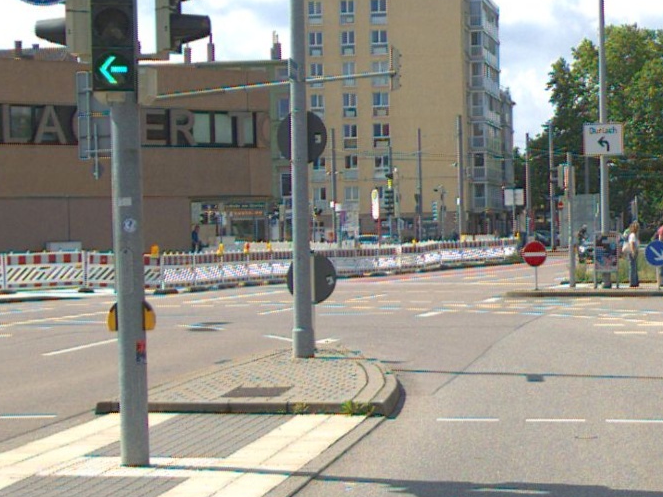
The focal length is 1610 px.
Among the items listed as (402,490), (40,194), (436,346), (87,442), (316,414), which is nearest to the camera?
(402,490)

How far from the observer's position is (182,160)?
62.7m

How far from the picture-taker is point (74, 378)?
59.4 ft

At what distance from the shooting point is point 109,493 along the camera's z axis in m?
10.5

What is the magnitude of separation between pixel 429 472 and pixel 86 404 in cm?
541

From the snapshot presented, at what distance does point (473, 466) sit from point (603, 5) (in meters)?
29.2

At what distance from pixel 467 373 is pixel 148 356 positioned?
4618 millimetres

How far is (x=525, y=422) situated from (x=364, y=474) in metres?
2.95

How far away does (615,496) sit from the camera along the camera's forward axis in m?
9.43

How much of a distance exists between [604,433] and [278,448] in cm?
258

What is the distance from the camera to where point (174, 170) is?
62.5 m

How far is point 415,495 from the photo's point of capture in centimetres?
979

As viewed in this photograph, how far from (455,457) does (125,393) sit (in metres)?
5.55

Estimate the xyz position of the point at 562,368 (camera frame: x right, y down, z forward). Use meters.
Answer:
(2.66, 1.33, 18.54)

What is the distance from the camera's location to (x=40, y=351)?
2195cm

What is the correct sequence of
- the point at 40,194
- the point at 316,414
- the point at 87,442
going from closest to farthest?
the point at 87,442 < the point at 316,414 < the point at 40,194

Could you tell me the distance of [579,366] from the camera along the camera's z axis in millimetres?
18743

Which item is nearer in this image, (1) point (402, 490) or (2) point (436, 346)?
(1) point (402, 490)

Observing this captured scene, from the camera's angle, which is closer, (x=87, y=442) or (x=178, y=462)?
(x=178, y=462)

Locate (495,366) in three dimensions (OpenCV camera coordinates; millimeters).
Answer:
(1910, 1321, 18885)

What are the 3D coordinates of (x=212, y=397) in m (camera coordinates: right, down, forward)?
(-1.03, 1.24, 14.50)

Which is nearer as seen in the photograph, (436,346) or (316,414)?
(316,414)

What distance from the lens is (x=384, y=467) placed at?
10879 mm
